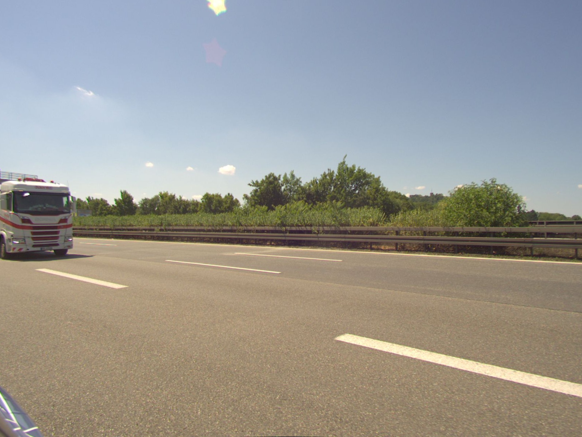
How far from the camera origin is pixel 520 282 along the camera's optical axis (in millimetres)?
8411

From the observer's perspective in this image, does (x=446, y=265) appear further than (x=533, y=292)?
Yes

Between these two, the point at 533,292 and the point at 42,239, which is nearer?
the point at 533,292

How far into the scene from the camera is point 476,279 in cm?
892

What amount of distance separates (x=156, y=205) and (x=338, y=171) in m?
41.8

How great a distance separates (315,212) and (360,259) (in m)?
8.10

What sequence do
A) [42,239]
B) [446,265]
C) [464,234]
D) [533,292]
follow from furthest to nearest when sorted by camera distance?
[42,239] → [464,234] → [446,265] → [533,292]

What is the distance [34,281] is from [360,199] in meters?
36.4

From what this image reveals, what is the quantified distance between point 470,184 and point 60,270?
16.9 meters

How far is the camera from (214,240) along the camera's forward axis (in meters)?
26.3

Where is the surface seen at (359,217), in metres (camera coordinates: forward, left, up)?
(18.76, -3.54, 0.04)

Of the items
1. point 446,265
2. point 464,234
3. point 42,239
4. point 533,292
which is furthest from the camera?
point 42,239

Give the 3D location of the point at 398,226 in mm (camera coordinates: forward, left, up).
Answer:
(17263, -5091, -366)

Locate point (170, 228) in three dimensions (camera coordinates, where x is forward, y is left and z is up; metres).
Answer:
(28.58, 9.51, -0.80)

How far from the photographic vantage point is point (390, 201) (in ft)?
134

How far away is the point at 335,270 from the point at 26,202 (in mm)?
17947

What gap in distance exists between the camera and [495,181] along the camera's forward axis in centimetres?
1599

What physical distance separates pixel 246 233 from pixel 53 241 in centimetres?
1052

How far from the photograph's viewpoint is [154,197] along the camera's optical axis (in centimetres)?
7233

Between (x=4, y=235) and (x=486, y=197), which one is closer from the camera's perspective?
(x=486, y=197)

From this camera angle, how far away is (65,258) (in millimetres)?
16347

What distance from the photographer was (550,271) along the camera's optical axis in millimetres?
10093

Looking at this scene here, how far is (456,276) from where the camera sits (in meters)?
9.38
